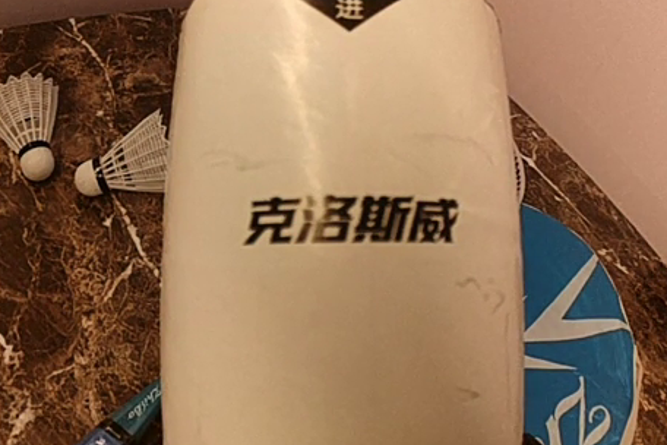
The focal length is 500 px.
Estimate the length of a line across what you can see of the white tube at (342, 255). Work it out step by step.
Real size ≈ 5.3 cm
Edge pixels: (164, 255), (519, 255)
Size in the image = 519 - 164 = 355 px
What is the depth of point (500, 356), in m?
0.066
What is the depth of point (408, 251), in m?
0.061
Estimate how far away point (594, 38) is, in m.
0.555
